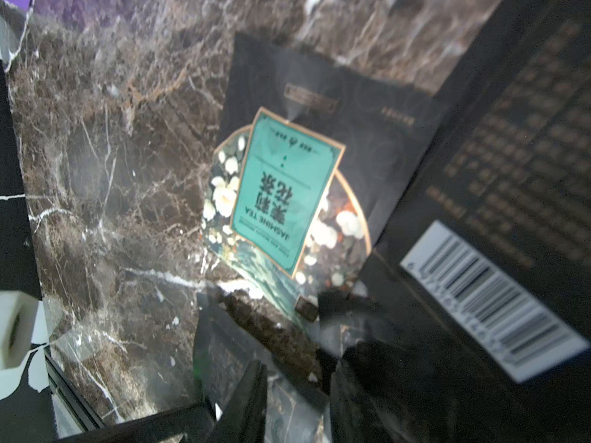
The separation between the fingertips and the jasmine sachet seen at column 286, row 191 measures 6.3 cm.
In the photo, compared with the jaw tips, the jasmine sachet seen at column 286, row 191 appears higher.
